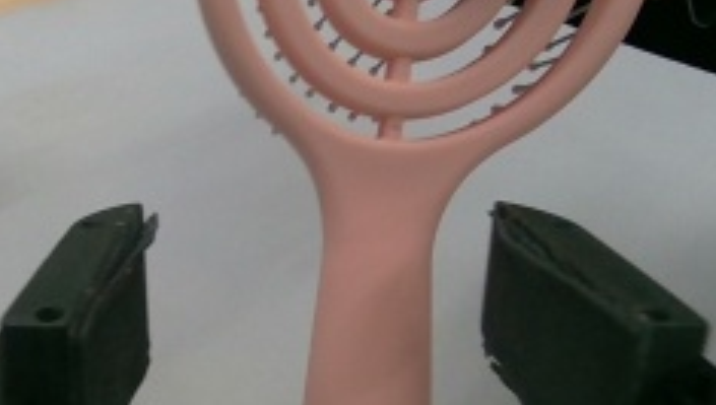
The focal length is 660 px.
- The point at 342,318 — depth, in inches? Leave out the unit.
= 4.4
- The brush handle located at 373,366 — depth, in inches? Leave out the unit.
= 4.4
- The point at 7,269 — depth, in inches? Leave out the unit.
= 8.8
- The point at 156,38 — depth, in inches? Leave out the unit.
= 15.1
